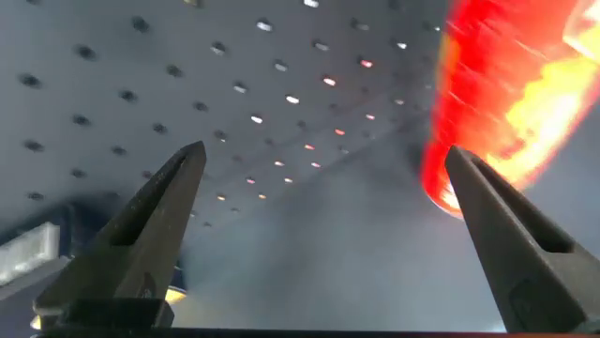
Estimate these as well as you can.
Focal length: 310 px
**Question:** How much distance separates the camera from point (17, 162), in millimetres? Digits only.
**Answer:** 146

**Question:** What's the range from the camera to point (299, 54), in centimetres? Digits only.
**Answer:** 17.1

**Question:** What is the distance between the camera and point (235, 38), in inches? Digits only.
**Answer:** 5.9

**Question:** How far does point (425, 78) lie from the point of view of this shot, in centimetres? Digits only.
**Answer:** 23.4

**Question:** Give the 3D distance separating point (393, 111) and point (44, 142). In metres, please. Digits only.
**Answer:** 0.223

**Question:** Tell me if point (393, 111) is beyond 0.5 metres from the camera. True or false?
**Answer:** false

